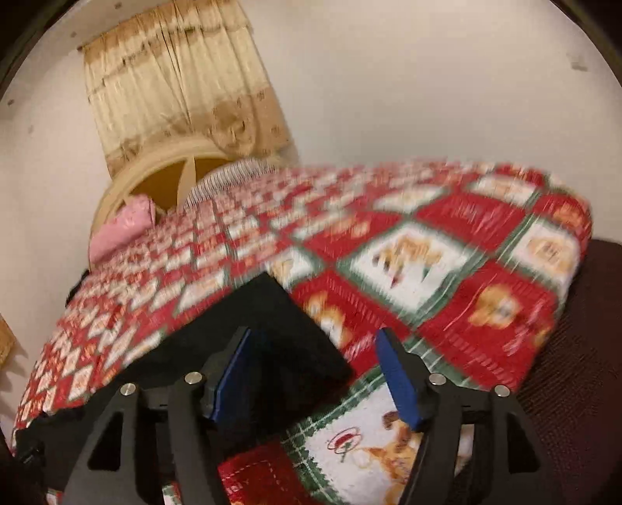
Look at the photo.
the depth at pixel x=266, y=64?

140.2 cm

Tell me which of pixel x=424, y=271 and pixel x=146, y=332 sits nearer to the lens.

Pixel x=424, y=271

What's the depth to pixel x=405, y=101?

99.3 cm

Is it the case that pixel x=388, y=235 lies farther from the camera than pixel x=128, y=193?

No

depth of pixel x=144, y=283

51.1 cm

